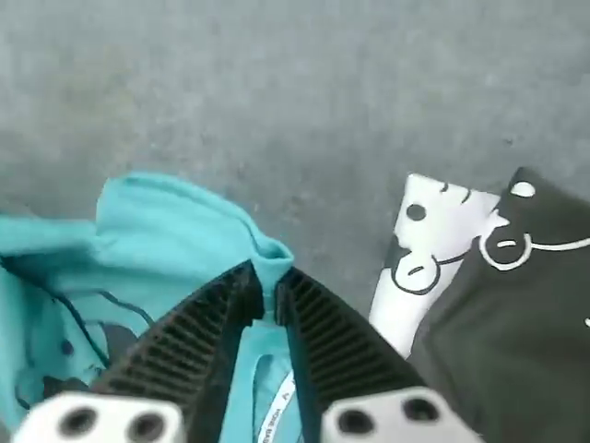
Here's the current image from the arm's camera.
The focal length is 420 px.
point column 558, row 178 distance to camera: 0.260 metres
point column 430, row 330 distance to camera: 0.241 metres
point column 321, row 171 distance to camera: 0.257 metres
